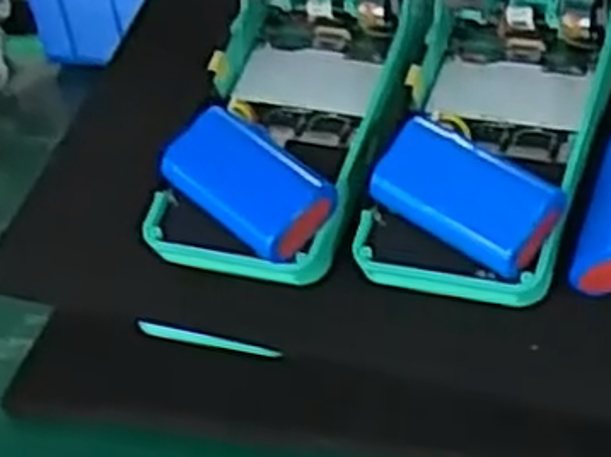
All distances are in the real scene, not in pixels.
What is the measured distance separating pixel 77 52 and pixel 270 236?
11.76 inches

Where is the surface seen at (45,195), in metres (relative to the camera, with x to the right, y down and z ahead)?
(-0.109, -0.013, 0.508)

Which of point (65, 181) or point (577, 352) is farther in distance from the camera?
point (65, 181)

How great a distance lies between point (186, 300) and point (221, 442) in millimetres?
62

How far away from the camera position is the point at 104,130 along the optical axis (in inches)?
20.54

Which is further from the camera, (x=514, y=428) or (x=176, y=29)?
(x=176, y=29)

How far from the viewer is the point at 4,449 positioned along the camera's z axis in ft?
1.608

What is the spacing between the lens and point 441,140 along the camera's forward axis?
419 millimetres

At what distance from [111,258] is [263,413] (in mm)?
93

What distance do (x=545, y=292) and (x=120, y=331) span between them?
19.0 cm

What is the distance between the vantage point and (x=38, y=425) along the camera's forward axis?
19.34 inches

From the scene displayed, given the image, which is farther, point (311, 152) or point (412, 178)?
point (311, 152)

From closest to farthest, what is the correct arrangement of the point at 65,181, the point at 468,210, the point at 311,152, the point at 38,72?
the point at 468,210 < the point at 311,152 < the point at 65,181 < the point at 38,72

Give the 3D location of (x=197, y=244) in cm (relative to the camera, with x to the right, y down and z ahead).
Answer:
(-4.1, 0.7, 45.2)

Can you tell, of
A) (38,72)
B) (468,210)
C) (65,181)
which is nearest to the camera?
(468,210)

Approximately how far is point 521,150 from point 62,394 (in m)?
0.219

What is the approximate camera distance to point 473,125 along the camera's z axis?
44.9cm

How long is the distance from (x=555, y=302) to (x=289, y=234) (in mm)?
101

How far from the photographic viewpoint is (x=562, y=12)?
451mm

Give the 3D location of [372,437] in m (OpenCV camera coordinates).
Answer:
(0.027, 0.085, 0.460)

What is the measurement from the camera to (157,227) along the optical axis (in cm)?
45.4

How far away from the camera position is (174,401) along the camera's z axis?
49.5cm

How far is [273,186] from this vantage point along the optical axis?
1.412 ft
